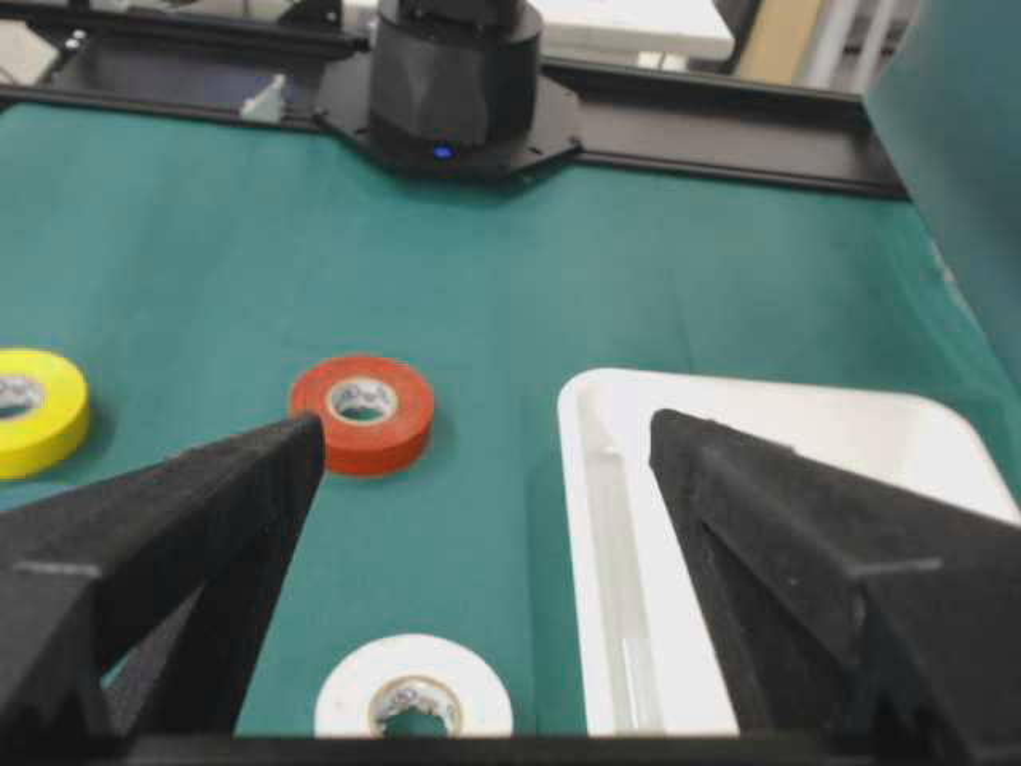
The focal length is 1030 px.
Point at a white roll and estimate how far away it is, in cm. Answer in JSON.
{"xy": [426, 674], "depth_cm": 41.7}
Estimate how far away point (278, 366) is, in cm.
56.9
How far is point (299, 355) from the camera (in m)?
0.580
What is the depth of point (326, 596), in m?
0.457
